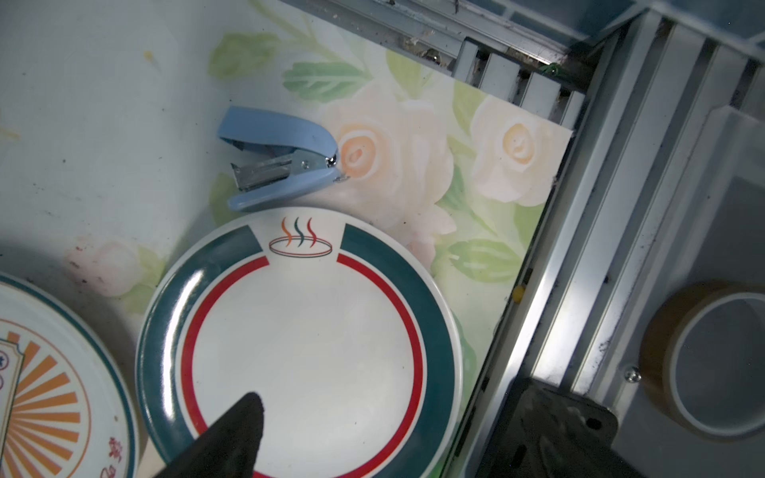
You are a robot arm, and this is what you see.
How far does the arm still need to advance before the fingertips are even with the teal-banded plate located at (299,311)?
2.8 inches.
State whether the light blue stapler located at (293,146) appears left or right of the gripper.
Left.
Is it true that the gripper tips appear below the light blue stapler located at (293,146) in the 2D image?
Yes.
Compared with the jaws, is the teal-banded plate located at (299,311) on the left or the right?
Left.
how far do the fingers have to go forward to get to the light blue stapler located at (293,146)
3.3 inches.
